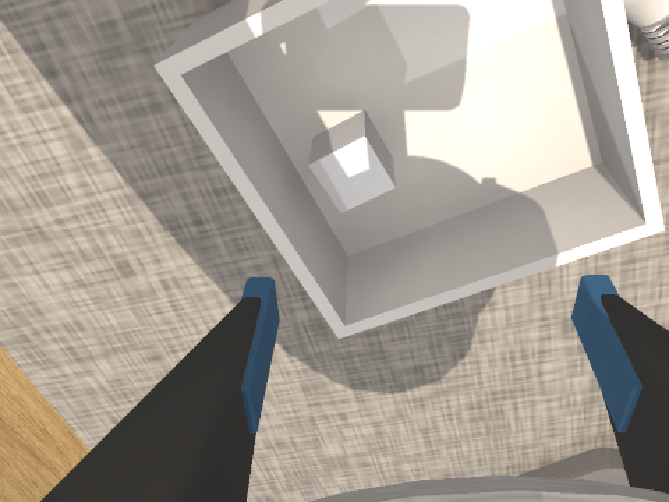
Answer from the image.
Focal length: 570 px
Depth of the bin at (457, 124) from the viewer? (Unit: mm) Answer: Roughly 232 mm
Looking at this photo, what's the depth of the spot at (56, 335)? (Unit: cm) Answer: Roughly 31.8 cm
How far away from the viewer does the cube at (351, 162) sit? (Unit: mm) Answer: Roughly 217 mm
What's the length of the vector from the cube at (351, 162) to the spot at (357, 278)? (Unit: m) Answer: Roughly 0.061 m
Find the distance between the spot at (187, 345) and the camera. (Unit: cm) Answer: Roughly 31.9 cm
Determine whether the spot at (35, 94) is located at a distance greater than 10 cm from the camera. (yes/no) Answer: Yes
